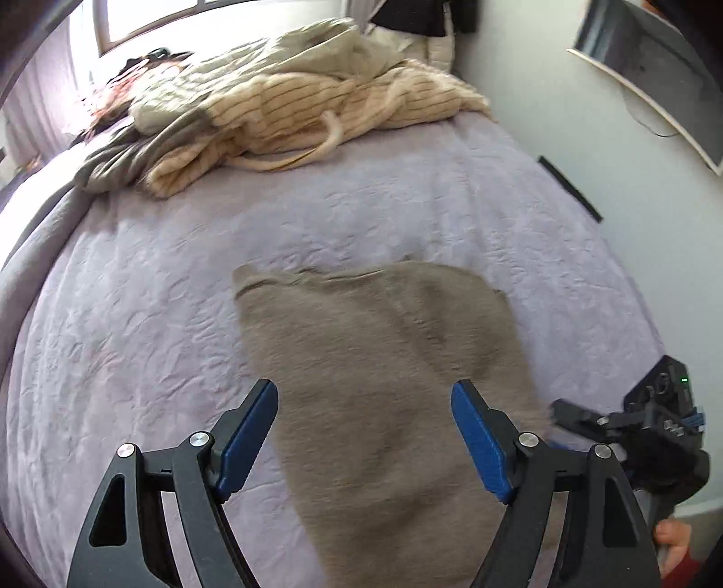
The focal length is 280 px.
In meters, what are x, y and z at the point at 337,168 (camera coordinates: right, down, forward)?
(-0.037, -0.202, 0.373)

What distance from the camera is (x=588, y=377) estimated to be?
0.252 meters

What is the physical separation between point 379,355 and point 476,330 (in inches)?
4.22

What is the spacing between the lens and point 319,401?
22.7 centimetres

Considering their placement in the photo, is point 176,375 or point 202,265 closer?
point 176,375

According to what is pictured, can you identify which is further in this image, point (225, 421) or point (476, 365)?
point (476, 365)

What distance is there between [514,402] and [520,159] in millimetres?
452

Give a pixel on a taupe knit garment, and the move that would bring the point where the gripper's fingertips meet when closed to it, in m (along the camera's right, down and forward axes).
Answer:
[384,362], offset (0.021, 0.017, 0.125)

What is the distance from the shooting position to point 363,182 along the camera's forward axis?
36.1 cm

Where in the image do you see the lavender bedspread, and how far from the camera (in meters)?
[136, 317], 0.250 meters

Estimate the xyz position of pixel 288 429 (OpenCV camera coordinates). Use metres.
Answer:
(-0.061, 0.101, 0.209)

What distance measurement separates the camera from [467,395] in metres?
0.107

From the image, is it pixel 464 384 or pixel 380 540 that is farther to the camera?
pixel 380 540

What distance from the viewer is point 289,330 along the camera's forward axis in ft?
0.853

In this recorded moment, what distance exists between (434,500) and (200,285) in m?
0.309

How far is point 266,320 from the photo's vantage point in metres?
0.262

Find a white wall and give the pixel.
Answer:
(588, 158)

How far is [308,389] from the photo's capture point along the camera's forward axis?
23.2 centimetres

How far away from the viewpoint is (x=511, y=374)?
0.246 meters

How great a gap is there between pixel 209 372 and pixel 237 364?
0.030 meters
